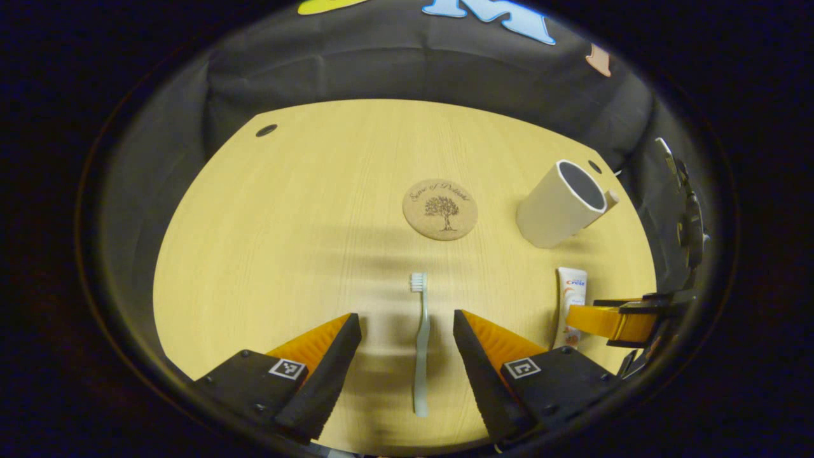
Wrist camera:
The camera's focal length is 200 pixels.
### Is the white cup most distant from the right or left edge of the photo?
left

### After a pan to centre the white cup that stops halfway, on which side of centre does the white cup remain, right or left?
right

